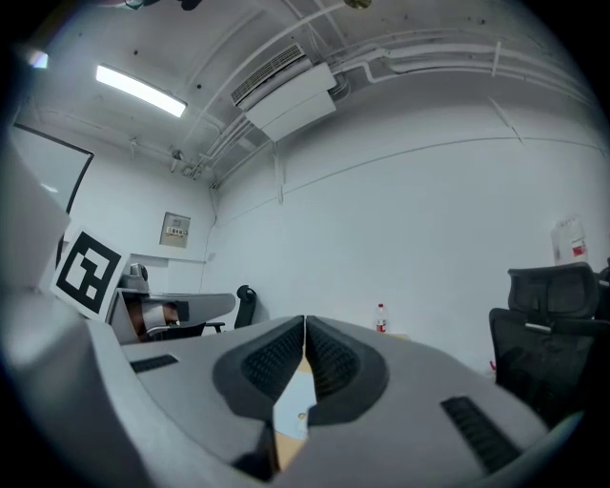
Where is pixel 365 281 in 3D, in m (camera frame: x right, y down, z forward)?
(0.434, 0.281, 1.006)

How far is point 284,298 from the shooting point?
4.468 ft

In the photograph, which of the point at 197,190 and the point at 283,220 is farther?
the point at 197,190

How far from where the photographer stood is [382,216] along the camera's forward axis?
1014 mm

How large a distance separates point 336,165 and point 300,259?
3.258 ft

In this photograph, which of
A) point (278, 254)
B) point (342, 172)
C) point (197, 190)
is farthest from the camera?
point (197, 190)

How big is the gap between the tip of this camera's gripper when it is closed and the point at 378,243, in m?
1.04

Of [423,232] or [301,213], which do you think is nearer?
[423,232]

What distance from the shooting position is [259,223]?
1.75m

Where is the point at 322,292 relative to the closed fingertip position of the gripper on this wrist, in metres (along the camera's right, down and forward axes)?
(0.138, 0.354, 1.064)

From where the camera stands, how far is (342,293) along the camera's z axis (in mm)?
1082

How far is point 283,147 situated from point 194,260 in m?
2.37

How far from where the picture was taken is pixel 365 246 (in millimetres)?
1050

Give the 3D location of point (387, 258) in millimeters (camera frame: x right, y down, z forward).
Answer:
(577, 107, 951)

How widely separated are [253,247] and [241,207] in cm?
75.4

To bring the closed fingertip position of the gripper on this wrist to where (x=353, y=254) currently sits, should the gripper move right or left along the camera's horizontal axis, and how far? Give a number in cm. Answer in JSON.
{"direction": "right", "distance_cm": 36.7}

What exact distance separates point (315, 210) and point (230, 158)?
2.01 meters

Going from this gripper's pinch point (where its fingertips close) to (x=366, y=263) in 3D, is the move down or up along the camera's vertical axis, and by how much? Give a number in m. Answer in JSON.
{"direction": "down", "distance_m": 0.095}

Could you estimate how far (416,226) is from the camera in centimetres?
87.5

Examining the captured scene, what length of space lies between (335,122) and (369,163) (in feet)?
2.73

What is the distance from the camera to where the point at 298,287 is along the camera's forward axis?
129.7 cm

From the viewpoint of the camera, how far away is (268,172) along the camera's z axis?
6.097ft

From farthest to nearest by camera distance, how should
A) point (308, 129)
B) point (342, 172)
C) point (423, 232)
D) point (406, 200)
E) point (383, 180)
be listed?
1. point (308, 129)
2. point (342, 172)
3. point (383, 180)
4. point (406, 200)
5. point (423, 232)

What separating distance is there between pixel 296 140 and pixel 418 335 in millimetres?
2439

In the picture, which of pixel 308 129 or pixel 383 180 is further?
pixel 308 129

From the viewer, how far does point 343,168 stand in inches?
49.44

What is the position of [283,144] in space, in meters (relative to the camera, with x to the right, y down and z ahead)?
(-0.346, -1.464, 1.848)
